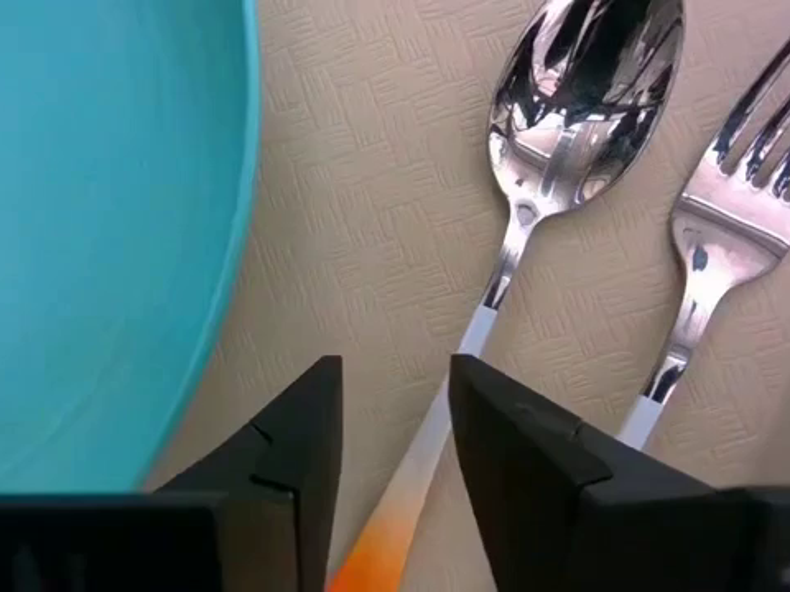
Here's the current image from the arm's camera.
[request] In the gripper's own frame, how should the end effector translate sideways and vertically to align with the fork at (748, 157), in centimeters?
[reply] Right by 7.6 centimeters / up by 4.3 centimeters
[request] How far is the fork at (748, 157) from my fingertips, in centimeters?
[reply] Around 9.1 centimeters
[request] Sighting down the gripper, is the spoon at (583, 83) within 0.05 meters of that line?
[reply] No
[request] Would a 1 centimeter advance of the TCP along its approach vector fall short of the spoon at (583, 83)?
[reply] Yes
